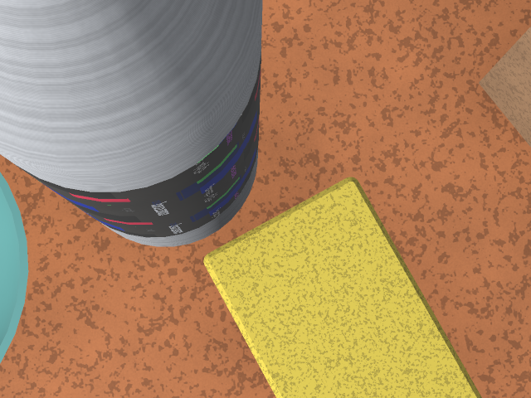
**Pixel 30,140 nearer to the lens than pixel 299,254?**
Yes

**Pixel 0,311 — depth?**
Around 34.4 cm

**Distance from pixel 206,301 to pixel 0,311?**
Around 8.0 cm

